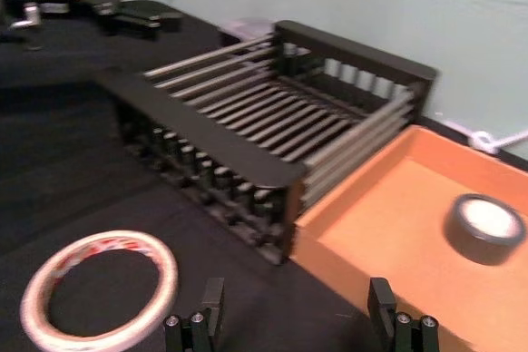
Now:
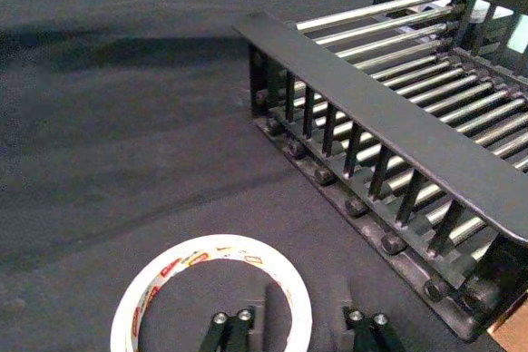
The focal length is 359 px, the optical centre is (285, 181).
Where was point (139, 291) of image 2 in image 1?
[39, 282]
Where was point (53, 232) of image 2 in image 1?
out of view
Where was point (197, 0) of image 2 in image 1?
[62, 47]
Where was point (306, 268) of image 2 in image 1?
[172, 244]
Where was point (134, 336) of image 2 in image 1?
[43, 312]
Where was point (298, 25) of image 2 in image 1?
[147, 74]
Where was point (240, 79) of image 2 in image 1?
[111, 116]
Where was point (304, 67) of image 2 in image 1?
[148, 106]
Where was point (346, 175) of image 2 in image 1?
[194, 177]
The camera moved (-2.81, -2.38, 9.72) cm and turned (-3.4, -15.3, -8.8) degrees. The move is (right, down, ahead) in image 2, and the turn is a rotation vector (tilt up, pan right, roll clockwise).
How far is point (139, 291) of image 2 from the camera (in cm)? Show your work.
Same point in image 1: (39, 282)
Lens distortion: small
Corrected for the turn = (39, 282) rotated by (3.4, 15.3, 8.8) degrees = (153, 221)
Shift in y = 221 − 291 = -70 px
Pixels from centre = 221 − 181 = 40 px
Depth = (focal length × move down − pixels from centre × move ahead) / shift = (359 × (-2.38) − 40 × 9.72) / (-70) = (-854.42 − 388.8) / (-70) = -1243.22 / (-70) = 17.8 cm
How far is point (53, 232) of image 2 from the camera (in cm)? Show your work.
Same point in image 1: out of view, so can't triangulate
Estimated depth ≈ 21.2 cm
